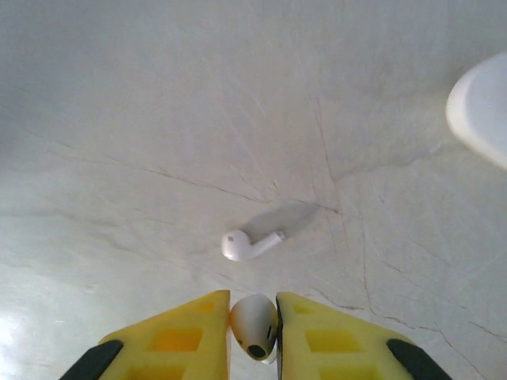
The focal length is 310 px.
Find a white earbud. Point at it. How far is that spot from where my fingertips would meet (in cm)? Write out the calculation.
Where the fingertips would meet: pixel (254, 308), depth ≈ 9.3 cm
White earbud: pixel (238, 248), depth ≈ 16.8 cm
Forward = object depth - fingertip depth = 16.8 - 9.3 = 7.5 cm
Right of the fingertips ≈ -0.7 cm
Down from the fingertips ≈ -0.4 cm
Total distance = sqrt(forward^2 + right^2 + down^2) = sqrt(7.5^2 + (-0.7)^2 + (-0.4)^2) = 7.5 cm
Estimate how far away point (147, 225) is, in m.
0.19
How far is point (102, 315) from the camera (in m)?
0.20
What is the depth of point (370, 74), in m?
0.15
